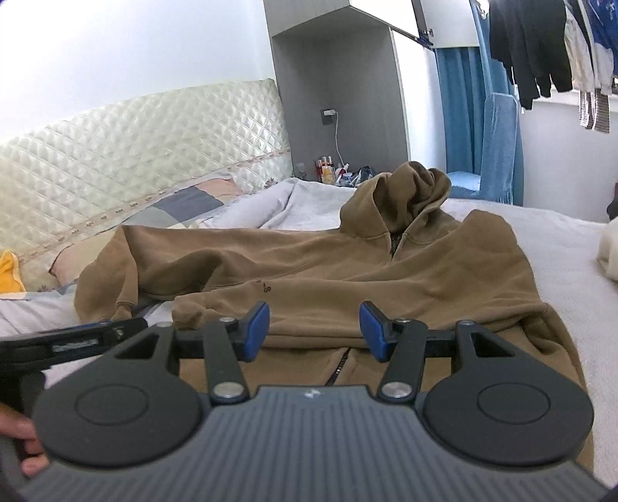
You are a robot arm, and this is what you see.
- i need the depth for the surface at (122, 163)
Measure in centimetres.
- 78.6 cm
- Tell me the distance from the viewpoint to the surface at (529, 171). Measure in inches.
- 66.5 in
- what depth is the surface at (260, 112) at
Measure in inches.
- 46.4 in
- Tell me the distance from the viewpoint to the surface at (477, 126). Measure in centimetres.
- 176.6 cm
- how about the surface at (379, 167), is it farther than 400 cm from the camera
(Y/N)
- N
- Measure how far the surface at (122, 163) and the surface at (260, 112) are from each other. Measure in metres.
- 0.644 m
